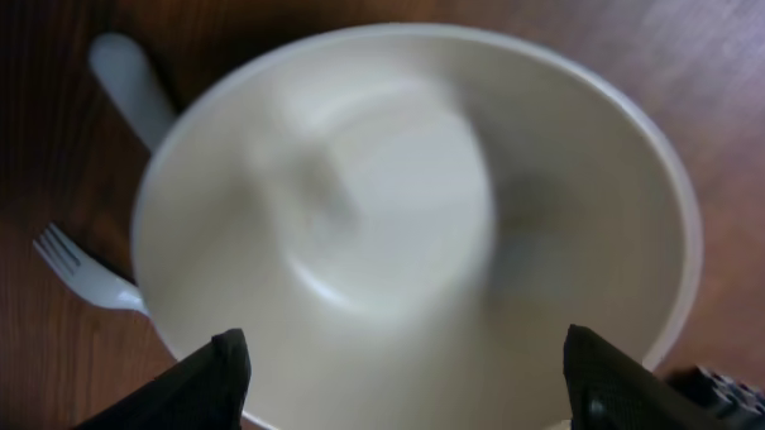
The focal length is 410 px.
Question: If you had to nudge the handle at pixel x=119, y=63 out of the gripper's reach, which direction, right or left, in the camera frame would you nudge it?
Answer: left

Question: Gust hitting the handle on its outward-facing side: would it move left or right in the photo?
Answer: right

